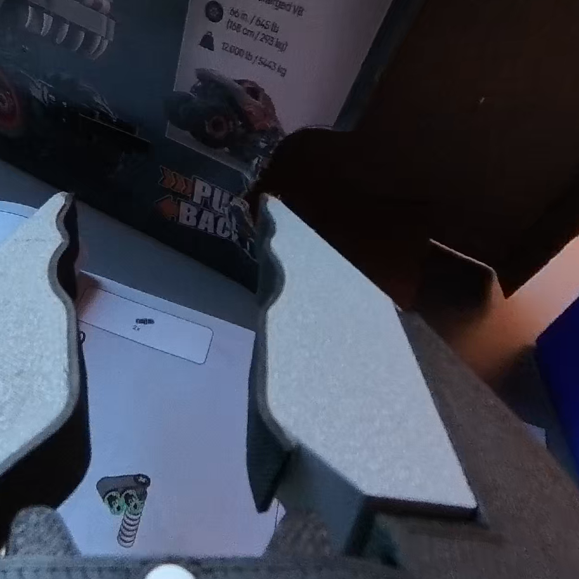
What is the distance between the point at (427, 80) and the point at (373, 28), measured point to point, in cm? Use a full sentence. Measured in 3D, the distance from the point at (427, 80) to the point at (373, 28) is 8.6 centimetres.
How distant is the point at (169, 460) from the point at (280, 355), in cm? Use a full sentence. The point at (169, 460) lies at a distance from the point at (280, 355) of about 10.4 centimetres.
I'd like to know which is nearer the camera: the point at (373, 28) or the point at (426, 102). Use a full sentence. Depth-wise, of the point at (373, 28) and the point at (426, 102), the nearer is the point at (373, 28).
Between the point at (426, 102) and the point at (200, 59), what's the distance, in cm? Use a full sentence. In the real scene, the point at (426, 102) and the point at (200, 59) are separated by 10.7 centimetres, point to point.
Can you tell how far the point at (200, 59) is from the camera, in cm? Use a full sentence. From the viewpoint of this photo, the point at (200, 59) is 15.6 centimetres away.
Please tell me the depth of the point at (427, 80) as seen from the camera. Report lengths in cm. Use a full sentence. From where the picture was taken, the point at (427, 80) is about 21.6 centimetres away.
